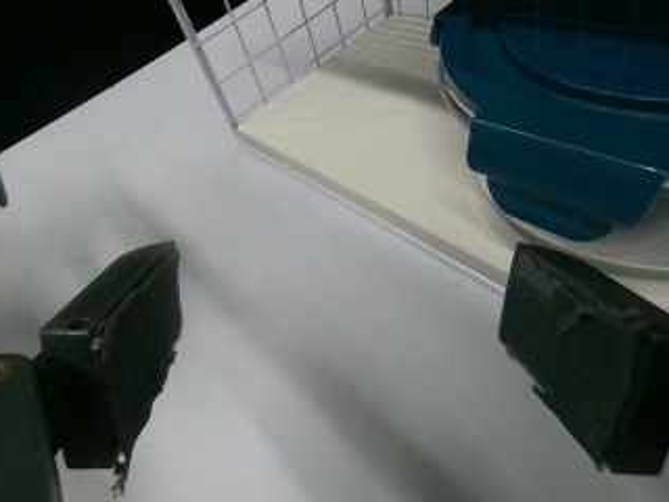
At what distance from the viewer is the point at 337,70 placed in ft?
1.024

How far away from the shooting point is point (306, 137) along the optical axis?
272 mm

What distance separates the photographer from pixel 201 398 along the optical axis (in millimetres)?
190

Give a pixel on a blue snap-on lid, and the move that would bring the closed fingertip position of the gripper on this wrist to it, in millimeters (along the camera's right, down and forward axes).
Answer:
(607,74), offset (76, -55, 18)

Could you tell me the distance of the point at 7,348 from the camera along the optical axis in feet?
0.762

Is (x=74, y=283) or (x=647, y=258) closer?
(x=647, y=258)

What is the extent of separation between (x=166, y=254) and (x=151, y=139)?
29.6 cm

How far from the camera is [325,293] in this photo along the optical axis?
0.211 meters

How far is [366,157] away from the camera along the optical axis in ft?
0.811

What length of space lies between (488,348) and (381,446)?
55 millimetres

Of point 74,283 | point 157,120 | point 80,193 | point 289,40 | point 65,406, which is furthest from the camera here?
point 289,40

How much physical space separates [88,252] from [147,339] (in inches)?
9.10

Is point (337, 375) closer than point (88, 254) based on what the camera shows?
Yes

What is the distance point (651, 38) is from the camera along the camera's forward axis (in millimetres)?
138

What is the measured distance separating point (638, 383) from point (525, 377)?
0.355ft

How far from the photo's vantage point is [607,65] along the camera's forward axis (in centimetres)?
13.4

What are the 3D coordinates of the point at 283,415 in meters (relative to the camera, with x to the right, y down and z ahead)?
(-0.020, 0.065, 0.178)

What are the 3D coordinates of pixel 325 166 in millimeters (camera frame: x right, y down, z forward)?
(-5, -46, 250)
